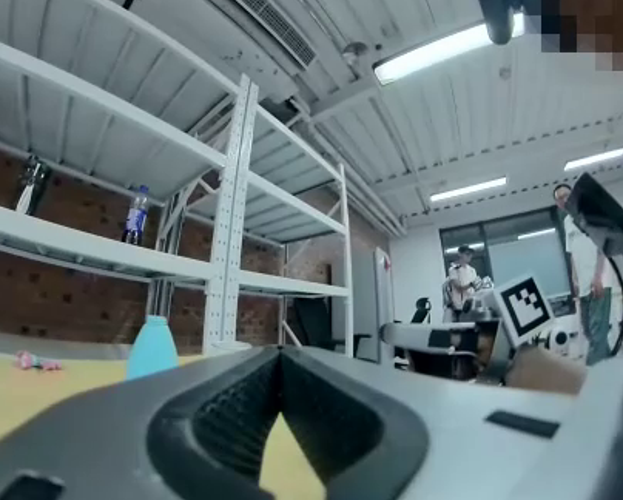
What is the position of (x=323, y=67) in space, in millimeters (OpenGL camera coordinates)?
(141, 1596, -1709)

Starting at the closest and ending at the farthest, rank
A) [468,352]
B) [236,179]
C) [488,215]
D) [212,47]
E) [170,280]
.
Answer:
1. [468,352]
2. [236,179]
3. [170,280]
4. [212,47]
5. [488,215]

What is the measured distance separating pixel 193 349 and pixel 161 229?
723 millimetres

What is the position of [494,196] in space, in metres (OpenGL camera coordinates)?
(3.763, 1.010, -4.143)

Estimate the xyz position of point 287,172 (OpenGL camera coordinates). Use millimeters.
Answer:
(-165, 557, -1596)

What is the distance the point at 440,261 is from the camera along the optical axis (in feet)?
15.037

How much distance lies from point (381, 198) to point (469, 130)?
1.895 m

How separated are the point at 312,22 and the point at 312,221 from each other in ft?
5.035

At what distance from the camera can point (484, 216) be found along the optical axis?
4.243 meters

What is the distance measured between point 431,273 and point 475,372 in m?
4.960

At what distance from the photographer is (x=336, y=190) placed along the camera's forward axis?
3166mm

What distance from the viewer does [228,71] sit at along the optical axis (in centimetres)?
138.2

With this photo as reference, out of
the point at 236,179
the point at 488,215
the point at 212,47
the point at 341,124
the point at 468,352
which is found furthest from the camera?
the point at 488,215

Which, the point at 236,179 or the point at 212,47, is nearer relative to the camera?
the point at 236,179

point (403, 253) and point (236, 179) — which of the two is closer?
point (236, 179)

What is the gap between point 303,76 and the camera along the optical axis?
1.786 meters

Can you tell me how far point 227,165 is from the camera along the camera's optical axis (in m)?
0.799

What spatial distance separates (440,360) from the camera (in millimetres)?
252

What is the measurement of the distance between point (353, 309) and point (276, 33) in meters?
2.423

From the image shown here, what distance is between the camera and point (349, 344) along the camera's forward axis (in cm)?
143.3

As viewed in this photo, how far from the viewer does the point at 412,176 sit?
3.337 m

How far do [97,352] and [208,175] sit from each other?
1.281 meters

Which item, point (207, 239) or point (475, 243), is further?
point (475, 243)
